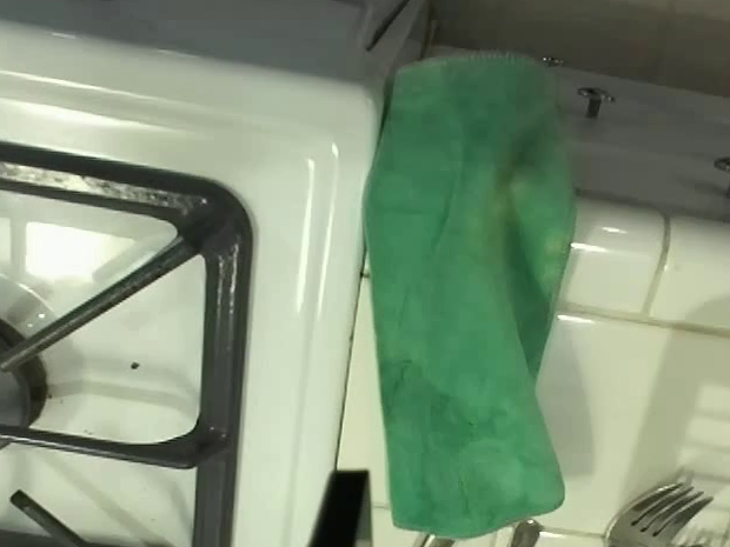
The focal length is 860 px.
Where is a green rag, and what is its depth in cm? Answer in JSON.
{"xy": [469, 208], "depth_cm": 33.0}
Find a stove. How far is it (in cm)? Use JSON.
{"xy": [24, 247], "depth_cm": 38.5}
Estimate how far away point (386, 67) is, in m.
0.363
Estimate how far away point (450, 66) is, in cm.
32.6
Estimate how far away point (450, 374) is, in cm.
35.6
